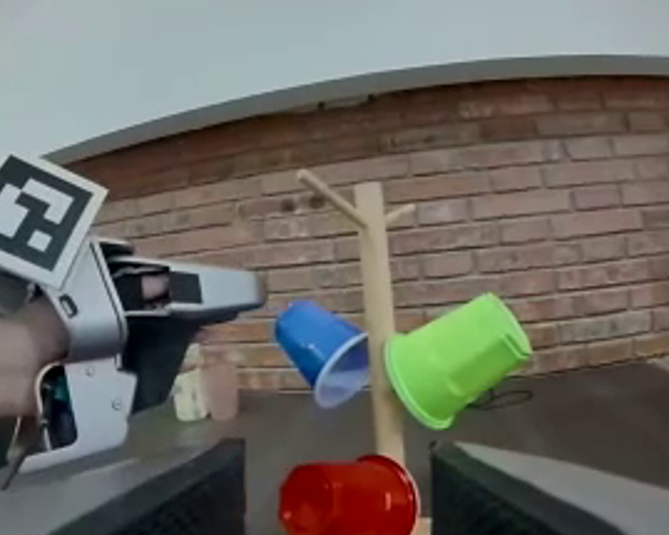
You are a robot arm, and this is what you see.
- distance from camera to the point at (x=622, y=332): 73.4 centimetres.
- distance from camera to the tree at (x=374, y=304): 27.7 centimetres.
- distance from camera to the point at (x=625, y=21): 60.3 centimetres.
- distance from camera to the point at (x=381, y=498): 22.0 centimetres.
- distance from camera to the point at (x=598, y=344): 74.5 centimetres.
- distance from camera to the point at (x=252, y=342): 89.5 centimetres.
